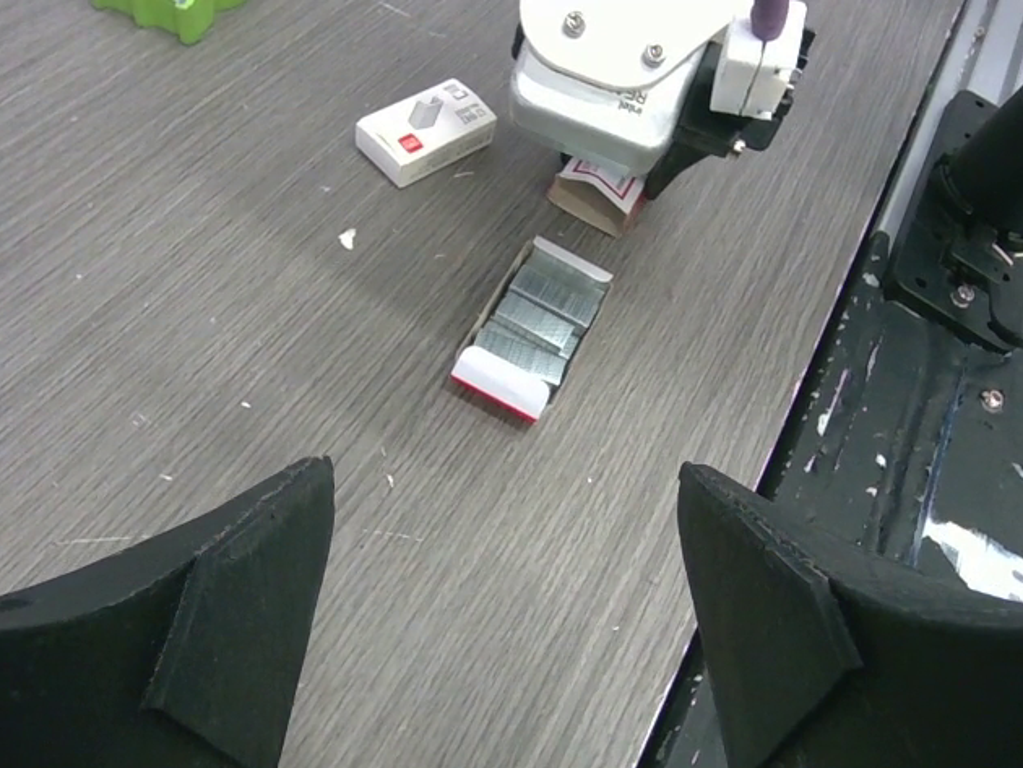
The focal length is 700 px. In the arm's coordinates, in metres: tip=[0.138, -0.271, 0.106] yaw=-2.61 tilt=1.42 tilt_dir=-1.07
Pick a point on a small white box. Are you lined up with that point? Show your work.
Small white box: pixel (437, 125)
Going straight down, the gripper lands at: (442, 596)
Offset right in the image ~ -0.018 m
Offset up in the image ~ 0.193 m
Image right, in the arm's axes = (cos(yaw), sin(yaw)) = (cos(-2.61), sin(-2.61)) = (-0.862, -0.507)
Image up, in the arm's axes = (-sin(yaw), cos(yaw)) = (0.507, -0.862)
Move = offset right * image right + offset up * image up = -0.018 * (-0.862, -0.507) + 0.193 * (0.507, -0.862) = (0.113, -0.157) m
Goal = tip + move = (0.138, -0.271) + (0.113, -0.157) = (0.251, -0.428) m
Distance to move = sqrt(0.113**2 + (-0.157)**2) = 0.193 m
Lined up (within 0.02 m)? 0.193 >= 0.02, so no
